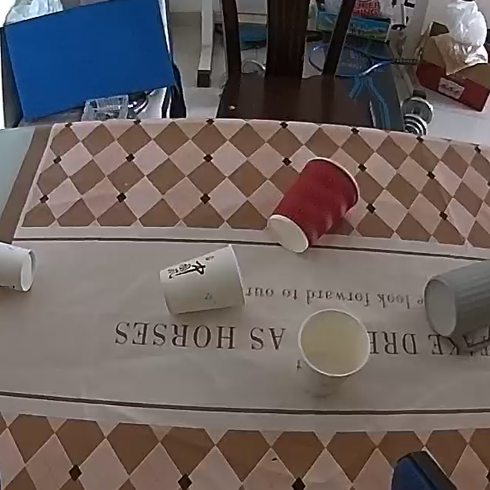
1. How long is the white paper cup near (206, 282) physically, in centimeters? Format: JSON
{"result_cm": 9.2}
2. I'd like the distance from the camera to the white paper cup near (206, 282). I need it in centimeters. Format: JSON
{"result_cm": 53.5}
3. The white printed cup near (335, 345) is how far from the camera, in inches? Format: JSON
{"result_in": 18.8}
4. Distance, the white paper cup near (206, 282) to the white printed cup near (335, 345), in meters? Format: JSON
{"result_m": 0.160}
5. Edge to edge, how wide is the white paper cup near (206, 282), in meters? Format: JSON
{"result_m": 0.061}
